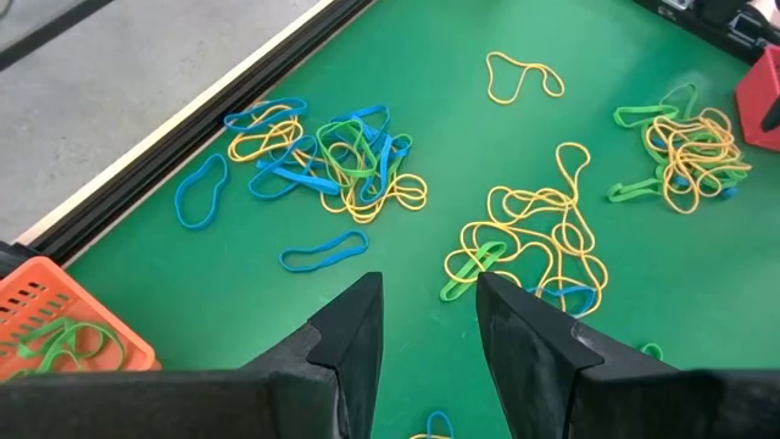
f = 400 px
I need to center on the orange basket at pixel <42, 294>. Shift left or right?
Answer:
left
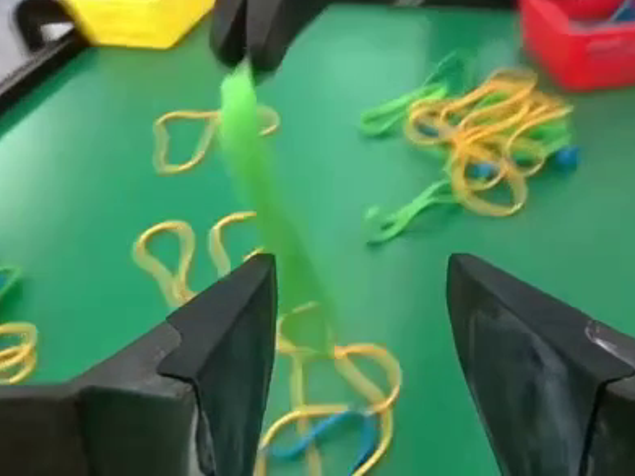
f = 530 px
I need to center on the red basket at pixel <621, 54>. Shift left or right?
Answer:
right
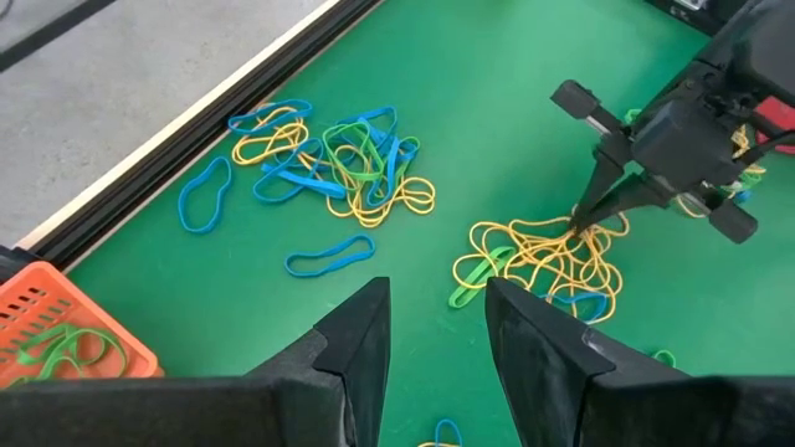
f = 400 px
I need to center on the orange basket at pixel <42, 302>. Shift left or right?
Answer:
left
